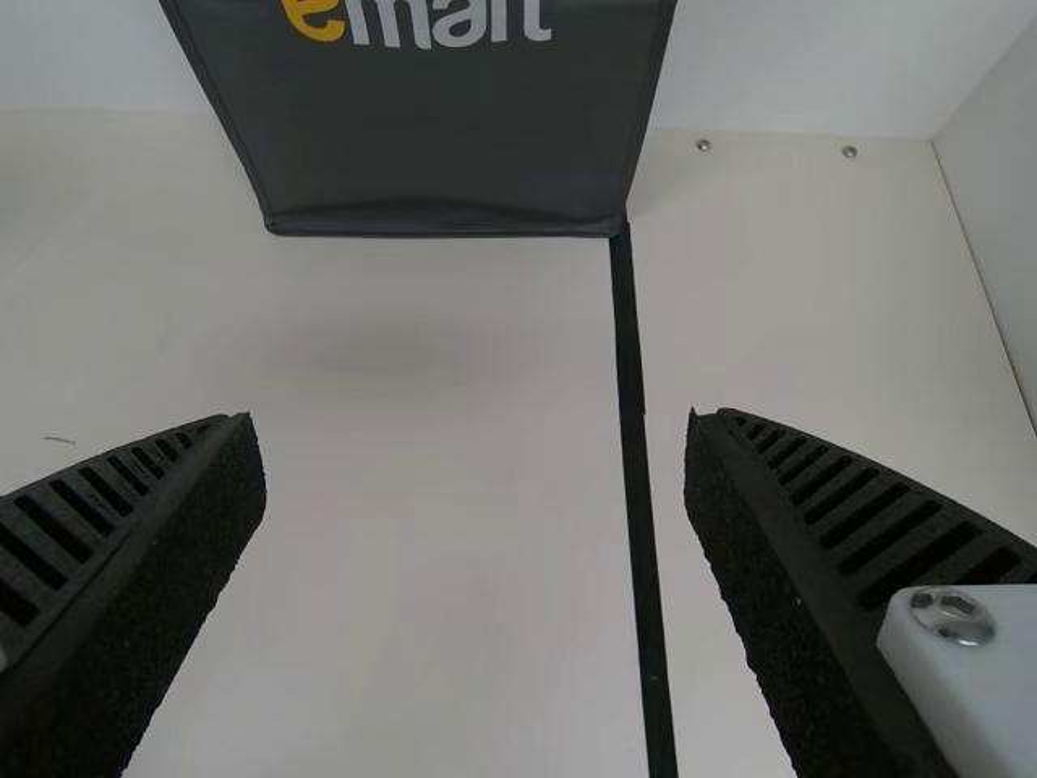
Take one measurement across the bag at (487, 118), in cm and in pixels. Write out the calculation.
Physical size ≈ 29.0 cm
Endpoints: (219, 118), (647, 118)
Size in pixels = 647 − 219 = 428 px
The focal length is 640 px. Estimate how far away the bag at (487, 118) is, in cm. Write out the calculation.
Distance from the camera = focal length × physical size / size in pixels = 640 × 29.0 / 428 = 43.4 cm
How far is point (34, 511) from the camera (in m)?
0.081
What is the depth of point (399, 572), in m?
0.417
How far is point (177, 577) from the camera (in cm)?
8.5
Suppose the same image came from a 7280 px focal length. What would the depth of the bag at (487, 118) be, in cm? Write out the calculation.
Distance from the camera = focal length × physical size / size in pixels = 7280 × 29.0 / 428 = 493.3 cm
